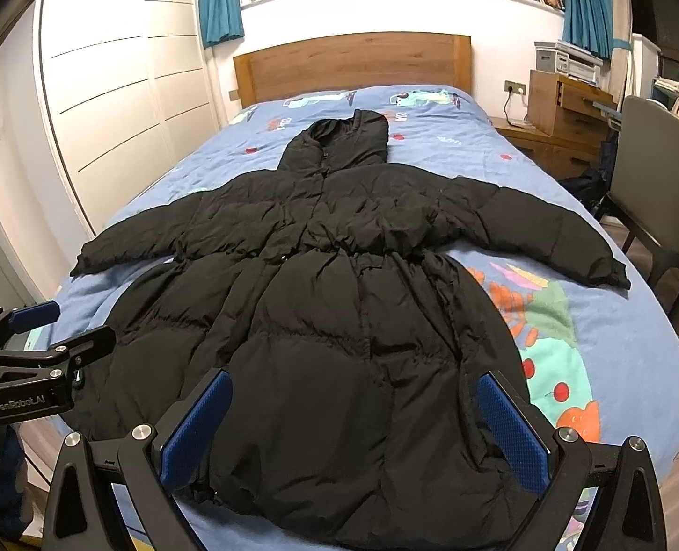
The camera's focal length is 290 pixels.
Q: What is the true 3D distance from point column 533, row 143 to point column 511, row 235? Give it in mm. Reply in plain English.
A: They're about 1498 millimetres apart.
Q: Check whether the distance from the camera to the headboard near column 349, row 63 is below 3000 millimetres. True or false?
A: True
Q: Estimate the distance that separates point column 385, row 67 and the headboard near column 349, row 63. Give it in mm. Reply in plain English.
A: 233 millimetres
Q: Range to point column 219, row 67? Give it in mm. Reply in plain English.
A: Looks like 1575 millimetres.
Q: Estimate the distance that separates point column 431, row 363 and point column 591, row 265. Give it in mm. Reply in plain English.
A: Around 310 millimetres.
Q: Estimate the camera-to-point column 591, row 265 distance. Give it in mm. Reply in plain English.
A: Approximately 305 millimetres.
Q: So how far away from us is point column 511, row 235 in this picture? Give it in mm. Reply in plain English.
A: Maybe 368 millimetres.
